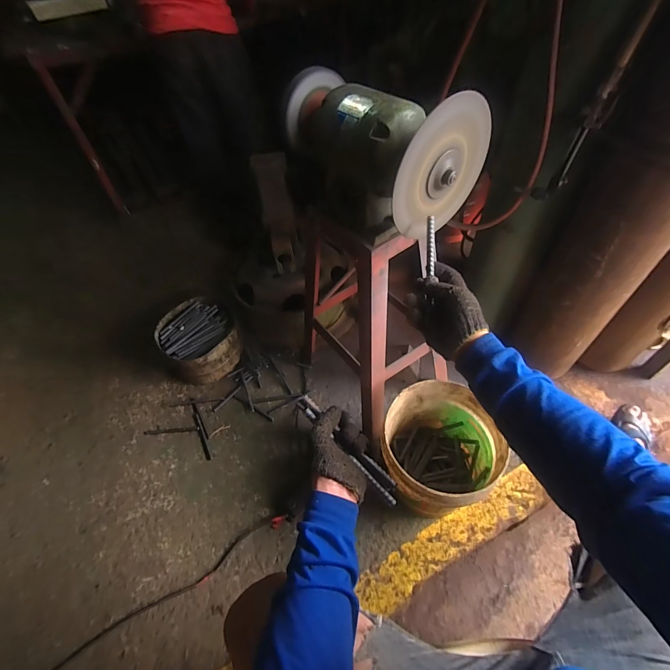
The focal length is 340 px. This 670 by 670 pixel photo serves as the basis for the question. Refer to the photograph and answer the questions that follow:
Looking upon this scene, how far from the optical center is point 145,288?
1628 millimetres

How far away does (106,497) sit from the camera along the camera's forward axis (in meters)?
1.061

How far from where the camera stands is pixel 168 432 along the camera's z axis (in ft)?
3.895

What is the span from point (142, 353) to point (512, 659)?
1.413 m

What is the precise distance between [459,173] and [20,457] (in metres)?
1.566

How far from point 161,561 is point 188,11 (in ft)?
6.478

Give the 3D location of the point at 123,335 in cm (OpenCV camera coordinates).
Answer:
(-87.1, 0.1, 141.1)

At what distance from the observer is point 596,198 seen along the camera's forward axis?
2.563ft

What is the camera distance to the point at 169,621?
88.6 cm

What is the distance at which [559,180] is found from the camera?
0.803 metres

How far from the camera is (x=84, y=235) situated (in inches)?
75.68

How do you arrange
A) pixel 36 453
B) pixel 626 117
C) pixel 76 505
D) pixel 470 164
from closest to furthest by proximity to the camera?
pixel 470 164 < pixel 626 117 < pixel 76 505 < pixel 36 453

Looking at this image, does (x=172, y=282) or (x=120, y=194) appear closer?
(x=172, y=282)

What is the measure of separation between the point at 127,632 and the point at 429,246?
1175 mm

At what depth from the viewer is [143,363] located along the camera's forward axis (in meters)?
1.356

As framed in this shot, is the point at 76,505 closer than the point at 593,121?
No

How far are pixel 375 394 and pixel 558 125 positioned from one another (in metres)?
0.763

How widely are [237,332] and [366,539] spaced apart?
817 mm

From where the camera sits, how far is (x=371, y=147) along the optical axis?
582 mm

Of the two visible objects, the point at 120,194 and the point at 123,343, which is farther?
the point at 120,194

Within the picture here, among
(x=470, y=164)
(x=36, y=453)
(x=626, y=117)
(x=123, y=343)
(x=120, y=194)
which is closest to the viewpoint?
(x=470, y=164)

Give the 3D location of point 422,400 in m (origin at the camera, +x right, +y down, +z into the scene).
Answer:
(0.251, 0.188, 0.981)

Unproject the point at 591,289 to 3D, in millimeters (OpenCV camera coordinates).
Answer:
(677, -121, 905)
